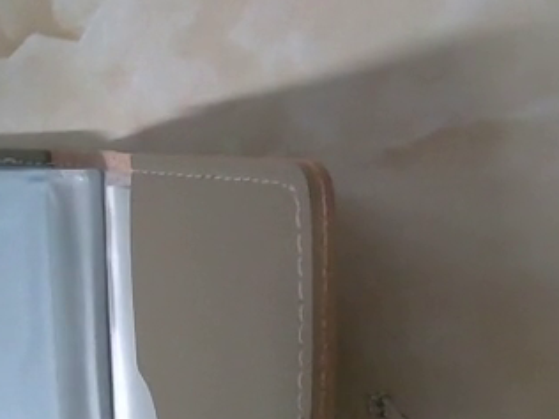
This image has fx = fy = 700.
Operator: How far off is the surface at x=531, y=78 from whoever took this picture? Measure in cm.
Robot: 10.0 cm
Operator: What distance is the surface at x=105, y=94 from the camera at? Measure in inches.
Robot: 6.1 in
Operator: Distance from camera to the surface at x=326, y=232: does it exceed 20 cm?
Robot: No
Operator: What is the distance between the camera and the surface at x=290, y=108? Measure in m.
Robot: 0.125 m
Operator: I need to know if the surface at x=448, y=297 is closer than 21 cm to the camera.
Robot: Yes
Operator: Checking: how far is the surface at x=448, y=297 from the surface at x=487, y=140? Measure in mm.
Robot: 25 mm
